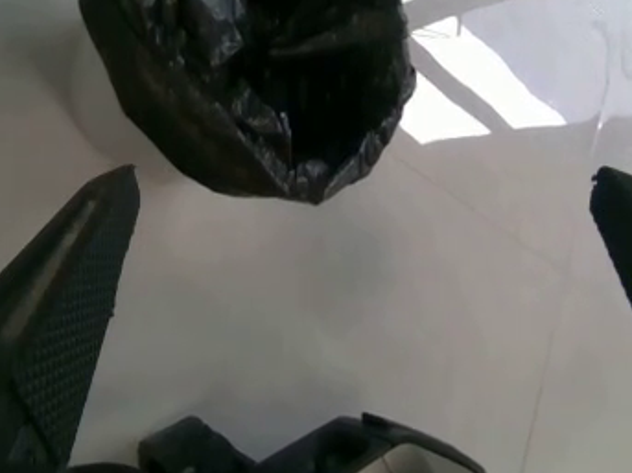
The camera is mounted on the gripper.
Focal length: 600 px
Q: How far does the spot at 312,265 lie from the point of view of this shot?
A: The depth is 79.0 cm.
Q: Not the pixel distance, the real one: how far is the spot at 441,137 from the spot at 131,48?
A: roughly 56.9 cm
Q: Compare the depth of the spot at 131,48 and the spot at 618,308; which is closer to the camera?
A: The spot at 131,48 is closer to the camera.
